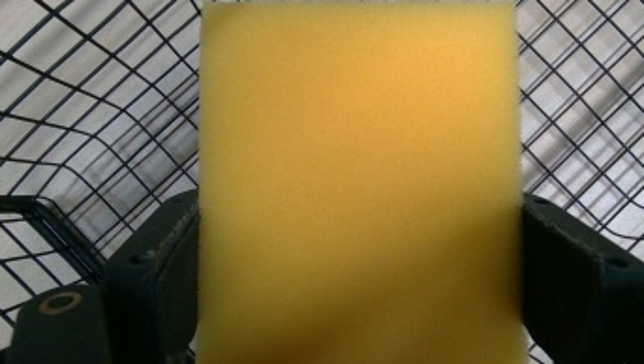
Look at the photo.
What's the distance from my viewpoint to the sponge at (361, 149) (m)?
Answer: About 0.083 m from the camera.
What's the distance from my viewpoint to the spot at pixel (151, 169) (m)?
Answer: About 0.138 m from the camera.
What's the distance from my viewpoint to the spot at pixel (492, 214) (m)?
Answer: About 0.083 m from the camera.
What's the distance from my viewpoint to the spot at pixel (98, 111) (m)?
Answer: About 0.137 m from the camera.
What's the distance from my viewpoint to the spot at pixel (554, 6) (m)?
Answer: About 0.145 m from the camera.
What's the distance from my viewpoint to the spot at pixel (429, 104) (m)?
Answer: About 0.083 m from the camera.
